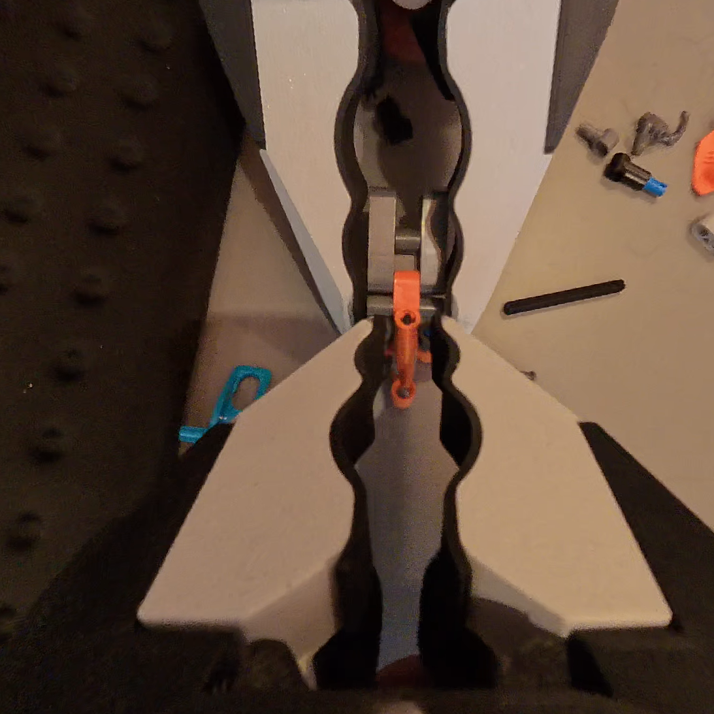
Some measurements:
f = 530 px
In this photo, of the surface at (78,203) and the surface at (219,26), the one closer to the camera is the surface at (219,26).
In camera coordinates, the surface at (119,10) has a depth of 18.2 centimeters.
Of the surface at (21,174) and the surface at (304,519), the one sitting further away is the surface at (21,174).
